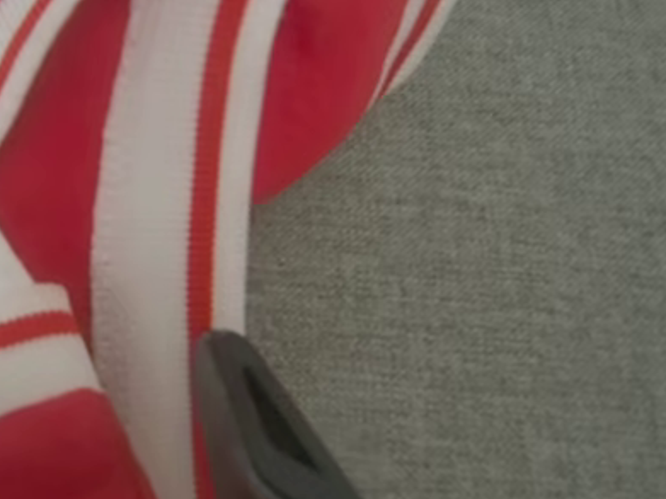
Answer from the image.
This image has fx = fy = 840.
How far is point (430, 152) from me, looking through this camera? -> 172 millimetres.
Depth reading at point (583, 477)? -> 156 millimetres.
I want to know how far point (430, 152) is from point (648, 249). -> 46 millimetres.
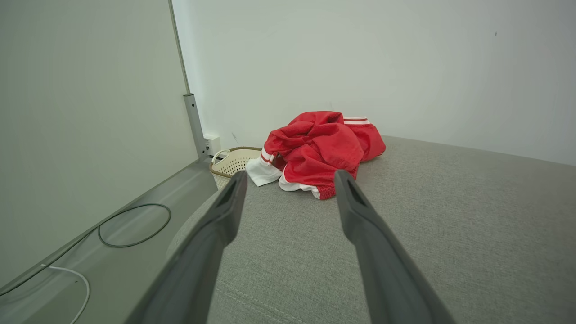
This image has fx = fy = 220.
How far is point (143, 112) from me, looking through this camera? -> 745 millimetres.
Depth reading at point (178, 267)? -> 61 millimetres.
I want to know how far point (143, 112) is from point (283, 28). -> 548 millimetres.
